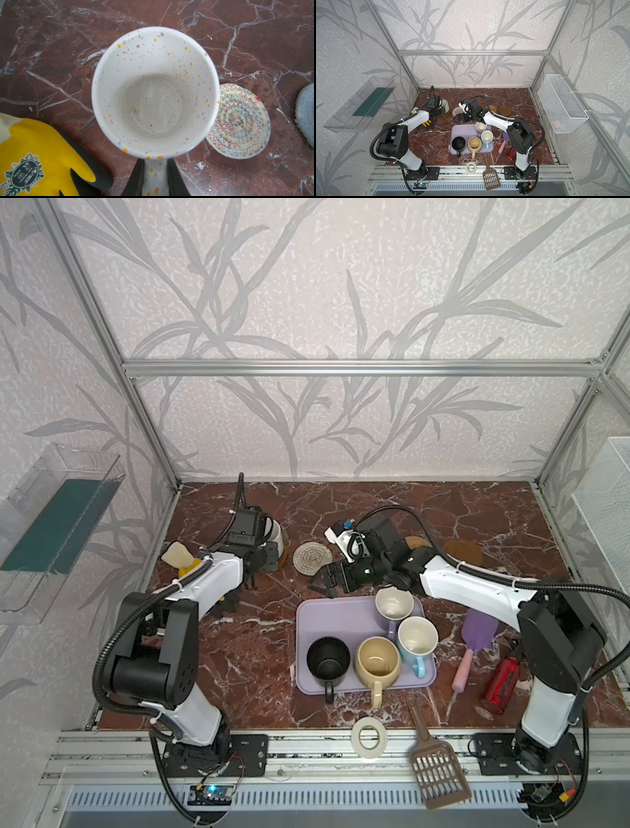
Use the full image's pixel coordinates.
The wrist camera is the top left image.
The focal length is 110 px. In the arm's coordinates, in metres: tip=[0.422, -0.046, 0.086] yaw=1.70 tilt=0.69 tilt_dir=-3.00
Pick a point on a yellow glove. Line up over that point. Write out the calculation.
Yellow glove: at (34, 153)
Going straight down, the gripper lands at: (155, 161)
Error right in the picture ~ -0.157 m
Error up in the picture ~ -0.004 m
Picture right, in the arm's axes = (cos(yaw), sin(yaw)) = (cos(1.70), sin(1.70)) = (-0.129, 0.992)
Picture up, in the arm's axes = (-sin(yaw), cos(yaw)) = (-0.992, -0.129)
Move = error right * picture right + error up * picture up = -0.157 * (-0.129, 0.992) + (-0.004) * (-0.992, -0.129) = (0.024, -0.155) m
Target = tip + move = (0.422, -0.046) + (0.024, -0.155) = (0.446, -0.201) m
Distance to move = sqrt(0.024**2 + (-0.155)**2) = 0.157 m
Lined up to begin with (within 0.02 m)? 0.157 >= 0.02, so no
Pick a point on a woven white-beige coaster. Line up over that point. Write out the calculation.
Woven white-beige coaster: at (241, 122)
Going straight down, the gripper lands at: (155, 161)
Error right in the picture ~ 0.131 m
Error up in the picture ~ 0.030 m
Picture right, in the arm's axes = (cos(yaw), sin(yaw)) = (cos(1.70), sin(1.70)) = (-0.129, 0.992)
Picture up, in the arm's axes = (-sin(yaw), cos(yaw)) = (-0.992, -0.129)
Move = error right * picture right + error up * picture up = 0.131 * (-0.129, 0.992) + 0.030 * (-0.992, -0.129) = (-0.047, 0.126) m
Target = tip + move = (0.422, -0.046) + (-0.047, 0.126) = (0.375, 0.080) m
Distance to move = sqrt((-0.047)**2 + 0.126**2) = 0.134 m
Lined up to begin with (within 0.02 m)? 0.134 >= 0.02, so no
